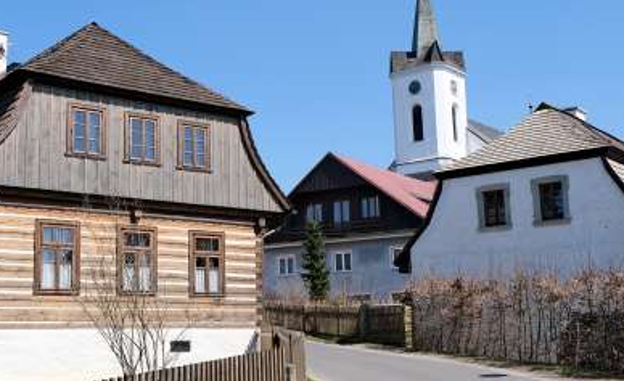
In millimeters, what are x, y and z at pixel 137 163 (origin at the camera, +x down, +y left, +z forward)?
(-700, 4468, 21800)

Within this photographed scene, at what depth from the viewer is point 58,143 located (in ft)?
67.1

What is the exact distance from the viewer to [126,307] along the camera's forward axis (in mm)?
19982

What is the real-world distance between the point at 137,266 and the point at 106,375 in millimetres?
2682

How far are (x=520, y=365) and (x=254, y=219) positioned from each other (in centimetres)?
897

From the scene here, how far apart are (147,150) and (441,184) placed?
15511 millimetres

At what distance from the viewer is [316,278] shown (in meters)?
47.1

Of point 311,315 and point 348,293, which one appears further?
point 348,293

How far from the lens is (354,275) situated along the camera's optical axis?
50.0 m

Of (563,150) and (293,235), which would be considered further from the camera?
(293,235)

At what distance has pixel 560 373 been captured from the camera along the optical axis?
930 inches

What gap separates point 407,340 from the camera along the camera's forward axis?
3075 cm

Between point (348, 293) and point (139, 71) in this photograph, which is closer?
point (139, 71)

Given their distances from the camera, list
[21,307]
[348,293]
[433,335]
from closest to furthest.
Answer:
[21,307]
[433,335]
[348,293]

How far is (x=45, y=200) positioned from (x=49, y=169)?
733mm

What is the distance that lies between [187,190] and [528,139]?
15651mm

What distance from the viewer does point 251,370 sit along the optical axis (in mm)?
11338

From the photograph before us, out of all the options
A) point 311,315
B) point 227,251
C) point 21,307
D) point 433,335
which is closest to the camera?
point 21,307

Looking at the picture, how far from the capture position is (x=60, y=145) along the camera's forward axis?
20.5 m

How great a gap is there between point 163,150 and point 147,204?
5.29 feet

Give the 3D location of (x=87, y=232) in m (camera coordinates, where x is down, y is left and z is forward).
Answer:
(1.02, 5.45, 20.63)

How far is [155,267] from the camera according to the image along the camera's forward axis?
21673 millimetres

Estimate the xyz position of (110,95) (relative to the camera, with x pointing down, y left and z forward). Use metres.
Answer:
(-2.42, 5.14, 21.65)
